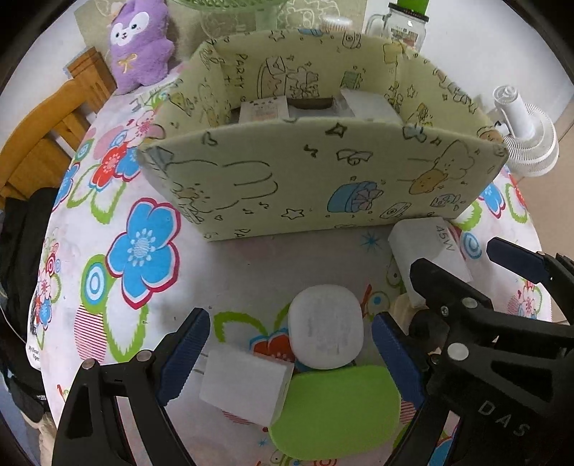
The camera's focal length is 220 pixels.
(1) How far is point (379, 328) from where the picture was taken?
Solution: about 0.103 m
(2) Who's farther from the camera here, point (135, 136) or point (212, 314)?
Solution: point (135, 136)
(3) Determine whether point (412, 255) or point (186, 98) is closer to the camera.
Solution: point (186, 98)
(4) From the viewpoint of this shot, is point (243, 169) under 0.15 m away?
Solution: yep
